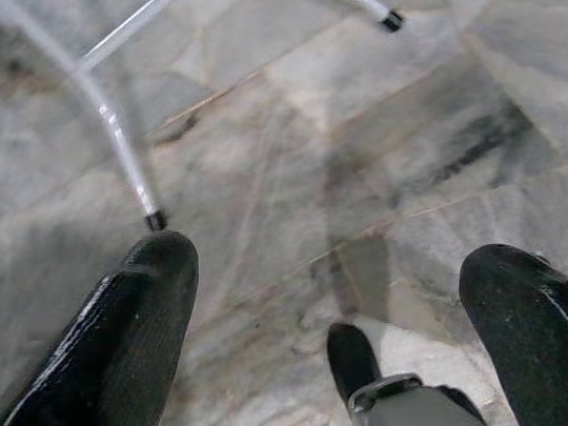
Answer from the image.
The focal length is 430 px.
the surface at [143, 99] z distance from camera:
71 centimetres
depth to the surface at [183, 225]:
68 centimetres
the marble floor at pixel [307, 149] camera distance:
68 centimetres
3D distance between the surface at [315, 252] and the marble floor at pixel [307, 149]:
16 centimetres
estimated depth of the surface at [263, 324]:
65 centimetres
